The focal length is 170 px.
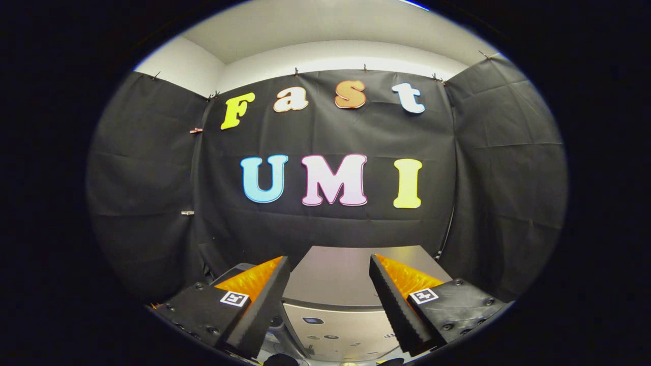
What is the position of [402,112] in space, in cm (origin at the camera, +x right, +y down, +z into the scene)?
(43.0, -53.6, 82.9)

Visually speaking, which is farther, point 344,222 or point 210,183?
point 210,183

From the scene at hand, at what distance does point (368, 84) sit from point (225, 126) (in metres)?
1.061

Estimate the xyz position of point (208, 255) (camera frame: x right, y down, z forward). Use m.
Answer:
(-0.949, 0.589, 0.937)

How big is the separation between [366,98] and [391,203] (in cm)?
72.6

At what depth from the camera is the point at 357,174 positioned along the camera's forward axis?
34.29 inches

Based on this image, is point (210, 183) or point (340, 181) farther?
point (210, 183)

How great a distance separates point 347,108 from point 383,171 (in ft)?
1.571

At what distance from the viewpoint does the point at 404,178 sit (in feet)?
2.746

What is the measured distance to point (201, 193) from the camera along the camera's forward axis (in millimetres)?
974

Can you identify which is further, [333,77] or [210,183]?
[210,183]

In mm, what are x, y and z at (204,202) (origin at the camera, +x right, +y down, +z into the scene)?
(-927, 102, 975)

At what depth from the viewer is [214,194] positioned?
3.184 ft

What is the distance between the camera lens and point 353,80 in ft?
2.855

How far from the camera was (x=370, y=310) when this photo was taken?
22.7 centimetres

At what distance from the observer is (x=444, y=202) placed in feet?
2.654

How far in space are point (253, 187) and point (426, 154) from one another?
1.049m

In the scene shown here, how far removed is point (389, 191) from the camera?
0.850 m

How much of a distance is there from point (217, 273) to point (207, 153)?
1.086 metres

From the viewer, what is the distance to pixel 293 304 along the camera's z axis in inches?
9.91

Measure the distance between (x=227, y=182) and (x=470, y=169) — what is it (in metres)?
1.503
